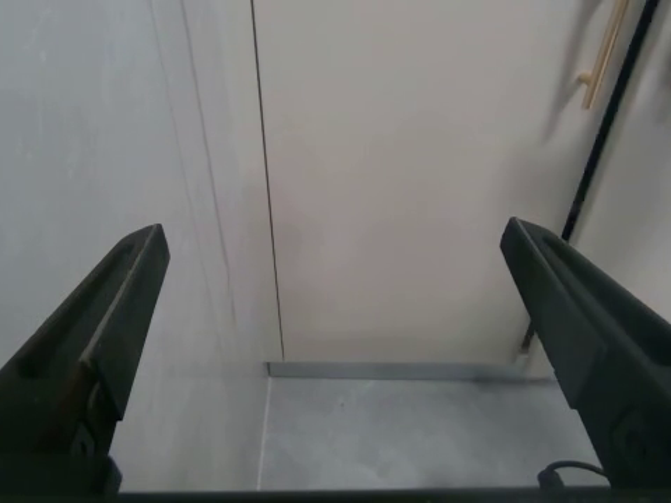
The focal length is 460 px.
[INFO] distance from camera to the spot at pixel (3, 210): 14.3cm
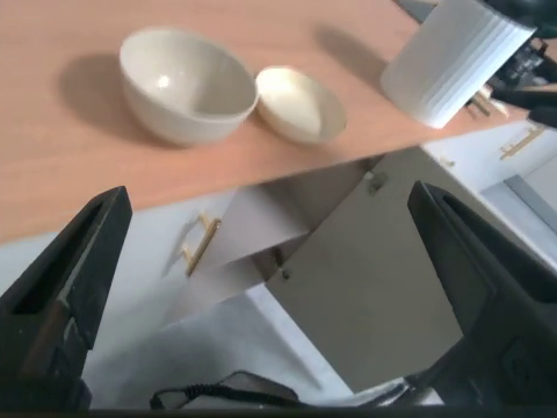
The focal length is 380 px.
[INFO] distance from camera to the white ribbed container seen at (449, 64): 62.0cm
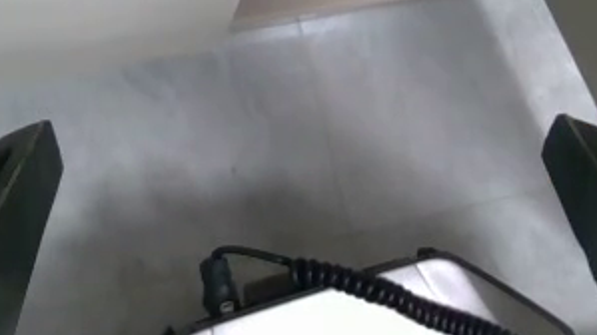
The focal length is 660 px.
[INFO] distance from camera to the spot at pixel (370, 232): 77.4cm
